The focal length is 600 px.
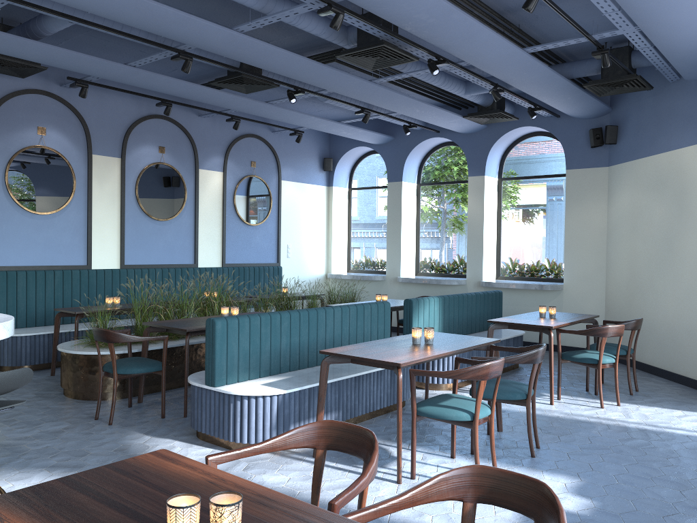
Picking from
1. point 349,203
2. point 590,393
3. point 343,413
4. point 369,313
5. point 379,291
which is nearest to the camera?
point 343,413

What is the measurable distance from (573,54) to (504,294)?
3706 mm

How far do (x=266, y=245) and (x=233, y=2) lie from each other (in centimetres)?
508

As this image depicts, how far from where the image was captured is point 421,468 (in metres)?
4.06

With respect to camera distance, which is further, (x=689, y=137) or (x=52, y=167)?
(x=52, y=167)

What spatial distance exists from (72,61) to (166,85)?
1.14 meters

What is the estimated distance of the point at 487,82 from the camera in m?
7.11

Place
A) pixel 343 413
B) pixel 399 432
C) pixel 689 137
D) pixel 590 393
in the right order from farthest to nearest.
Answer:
pixel 689 137 → pixel 590 393 → pixel 343 413 → pixel 399 432

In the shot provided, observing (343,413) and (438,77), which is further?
(438,77)

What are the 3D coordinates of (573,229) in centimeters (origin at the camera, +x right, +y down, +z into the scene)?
(327, -47, 878)

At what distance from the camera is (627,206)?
797cm

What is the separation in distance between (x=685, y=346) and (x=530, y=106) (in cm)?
370

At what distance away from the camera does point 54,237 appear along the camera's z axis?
302 inches

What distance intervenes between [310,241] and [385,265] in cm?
150

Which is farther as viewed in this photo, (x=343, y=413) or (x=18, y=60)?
(x=18, y=60)

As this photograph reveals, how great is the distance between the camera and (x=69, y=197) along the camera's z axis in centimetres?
780

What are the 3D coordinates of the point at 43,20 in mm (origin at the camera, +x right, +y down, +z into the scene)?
(-2972, -2354, 5889)

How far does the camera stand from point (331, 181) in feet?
38.4

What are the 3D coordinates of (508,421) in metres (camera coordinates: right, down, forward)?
(1.38, 1.38, 5.24)

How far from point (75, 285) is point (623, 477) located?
6.68 m

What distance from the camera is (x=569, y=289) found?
882 cm

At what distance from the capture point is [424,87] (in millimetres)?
8601

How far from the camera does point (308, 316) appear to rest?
514cm
